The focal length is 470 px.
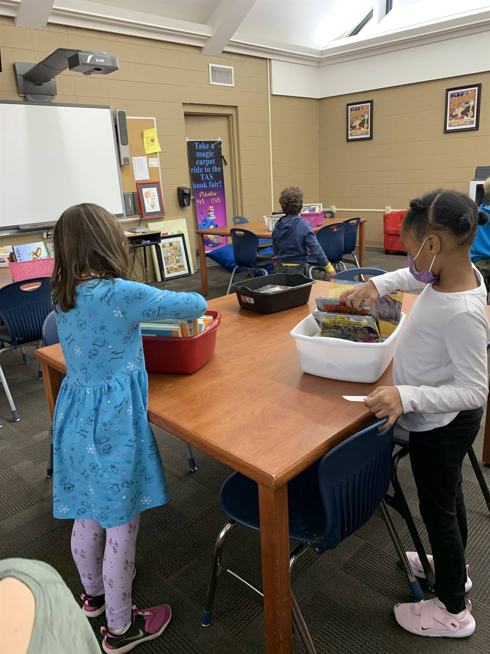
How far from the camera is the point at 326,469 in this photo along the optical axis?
3.35 ft

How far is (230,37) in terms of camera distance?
227 inches

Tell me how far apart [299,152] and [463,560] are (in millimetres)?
7152

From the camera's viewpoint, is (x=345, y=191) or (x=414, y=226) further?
(x=345, y=191)

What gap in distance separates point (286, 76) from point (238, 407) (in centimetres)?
700

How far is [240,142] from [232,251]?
2.46 m

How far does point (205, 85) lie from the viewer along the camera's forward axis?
236 inches

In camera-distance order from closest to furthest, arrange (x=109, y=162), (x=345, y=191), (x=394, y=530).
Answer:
(x=394, y=530) → (x=109, y=162) → (x=345, y=191)

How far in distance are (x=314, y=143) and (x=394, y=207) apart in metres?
1.75

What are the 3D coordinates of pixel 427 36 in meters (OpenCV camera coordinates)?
(2.42, -3.85, 6.25)

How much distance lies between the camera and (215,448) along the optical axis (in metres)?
1.06

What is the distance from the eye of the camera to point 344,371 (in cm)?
132

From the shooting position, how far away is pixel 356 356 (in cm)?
127

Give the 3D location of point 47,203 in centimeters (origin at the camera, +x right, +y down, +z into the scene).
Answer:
(-204, -127, 487)

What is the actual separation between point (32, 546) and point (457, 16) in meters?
7.16

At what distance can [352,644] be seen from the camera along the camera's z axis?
4.36ft

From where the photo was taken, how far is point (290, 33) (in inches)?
265

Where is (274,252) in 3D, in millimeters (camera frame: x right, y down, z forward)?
(244, -627, 3965)

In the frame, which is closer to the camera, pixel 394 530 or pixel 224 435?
pixel 224 435

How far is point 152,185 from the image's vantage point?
5.70 m

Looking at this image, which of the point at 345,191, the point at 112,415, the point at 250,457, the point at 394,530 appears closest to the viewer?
the point at 250,457

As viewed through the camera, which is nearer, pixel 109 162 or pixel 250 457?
pixel 250 457

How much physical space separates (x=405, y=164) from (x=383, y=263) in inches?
70.5
